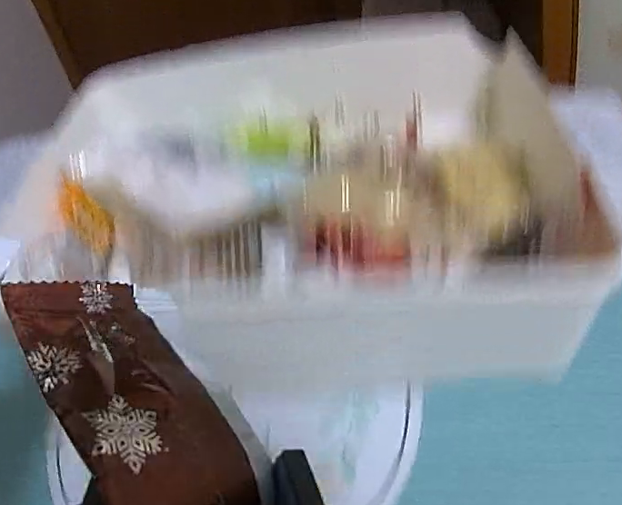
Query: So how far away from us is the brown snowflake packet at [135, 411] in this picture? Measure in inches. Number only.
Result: 4.1
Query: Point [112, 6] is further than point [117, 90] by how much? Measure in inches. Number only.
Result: 40.6
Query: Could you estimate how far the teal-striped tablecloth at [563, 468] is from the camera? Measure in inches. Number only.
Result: 9.2
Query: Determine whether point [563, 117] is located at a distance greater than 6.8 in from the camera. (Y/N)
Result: Y
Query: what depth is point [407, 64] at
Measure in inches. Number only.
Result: 15.5
